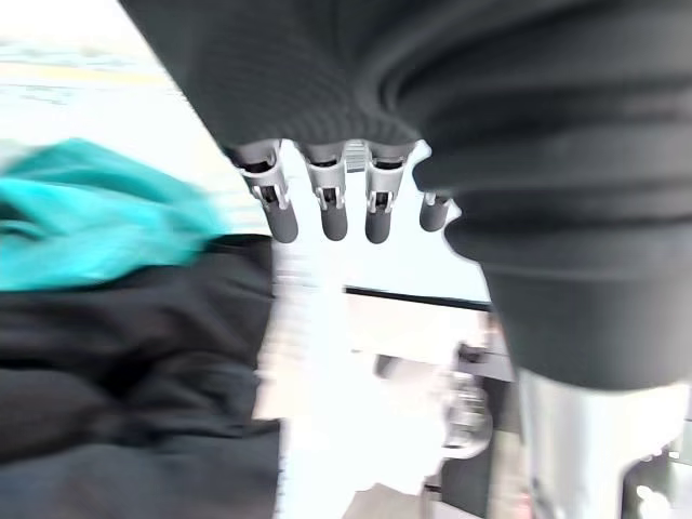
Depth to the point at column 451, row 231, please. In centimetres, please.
8 cm.
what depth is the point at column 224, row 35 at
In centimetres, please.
7 cm.
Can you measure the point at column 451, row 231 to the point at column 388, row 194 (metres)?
0.10 m.
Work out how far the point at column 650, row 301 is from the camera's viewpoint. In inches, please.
3 in.
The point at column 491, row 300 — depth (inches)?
4 in.
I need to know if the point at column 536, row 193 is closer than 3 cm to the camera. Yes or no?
No.
